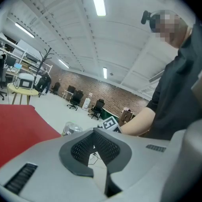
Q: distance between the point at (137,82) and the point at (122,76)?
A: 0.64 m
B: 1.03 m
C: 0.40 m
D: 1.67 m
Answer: B
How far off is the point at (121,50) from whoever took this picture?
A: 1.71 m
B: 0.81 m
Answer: A
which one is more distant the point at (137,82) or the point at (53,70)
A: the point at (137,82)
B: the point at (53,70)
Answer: B
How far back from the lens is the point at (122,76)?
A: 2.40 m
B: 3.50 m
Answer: B
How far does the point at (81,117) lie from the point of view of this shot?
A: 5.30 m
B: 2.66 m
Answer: B
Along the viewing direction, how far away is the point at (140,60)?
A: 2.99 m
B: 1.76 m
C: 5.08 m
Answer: B
